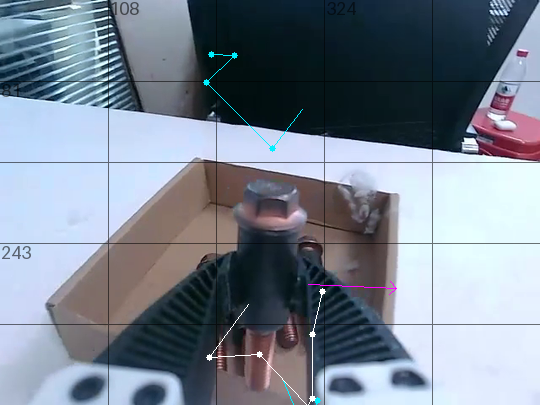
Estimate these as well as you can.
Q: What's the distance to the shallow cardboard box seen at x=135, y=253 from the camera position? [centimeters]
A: 25.2cm
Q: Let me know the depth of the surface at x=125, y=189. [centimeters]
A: 36.0cm
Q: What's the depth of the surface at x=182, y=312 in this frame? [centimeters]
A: 9.9cm
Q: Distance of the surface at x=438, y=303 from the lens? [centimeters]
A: 26.0cm
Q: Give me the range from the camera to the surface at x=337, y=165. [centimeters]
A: 40.9cm
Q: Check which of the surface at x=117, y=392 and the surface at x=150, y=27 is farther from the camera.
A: The surface at x=150, y=27
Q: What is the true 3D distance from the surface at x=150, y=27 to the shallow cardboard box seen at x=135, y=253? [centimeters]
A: 94.8cm
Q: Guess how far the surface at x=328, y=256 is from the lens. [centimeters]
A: 28.7cm
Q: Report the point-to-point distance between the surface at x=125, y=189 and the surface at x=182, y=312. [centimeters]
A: 28.9cm
